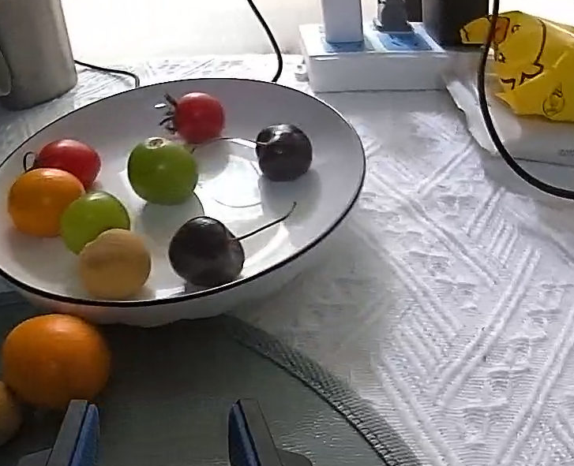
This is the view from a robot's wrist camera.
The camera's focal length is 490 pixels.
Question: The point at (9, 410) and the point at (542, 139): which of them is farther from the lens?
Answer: The point at (542, 139).

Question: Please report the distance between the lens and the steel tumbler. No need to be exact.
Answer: Around 279 millimeters.

